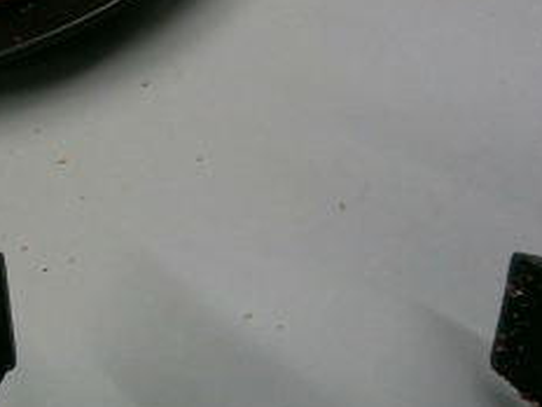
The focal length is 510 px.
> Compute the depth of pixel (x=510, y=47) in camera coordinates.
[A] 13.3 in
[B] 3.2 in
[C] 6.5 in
C
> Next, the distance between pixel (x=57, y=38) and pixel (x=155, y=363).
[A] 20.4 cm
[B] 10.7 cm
B
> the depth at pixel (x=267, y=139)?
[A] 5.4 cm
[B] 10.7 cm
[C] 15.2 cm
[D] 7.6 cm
C
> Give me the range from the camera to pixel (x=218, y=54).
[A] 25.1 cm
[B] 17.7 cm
B
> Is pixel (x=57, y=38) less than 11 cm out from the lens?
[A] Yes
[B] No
B
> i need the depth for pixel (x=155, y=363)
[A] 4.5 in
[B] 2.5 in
A
